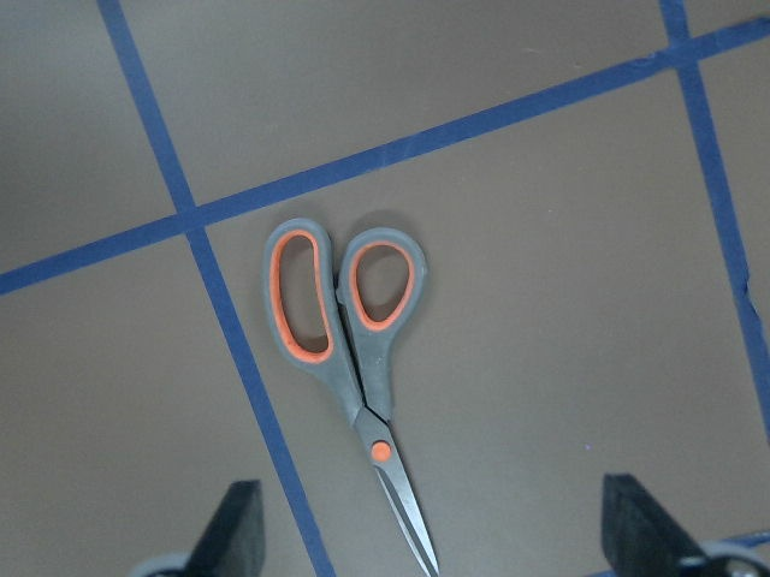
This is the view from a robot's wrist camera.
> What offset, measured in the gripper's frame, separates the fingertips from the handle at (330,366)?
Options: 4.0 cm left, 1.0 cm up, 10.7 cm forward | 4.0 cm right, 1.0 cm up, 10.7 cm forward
4.0 cm left, 1.0 cm up, 10.7 cm forward
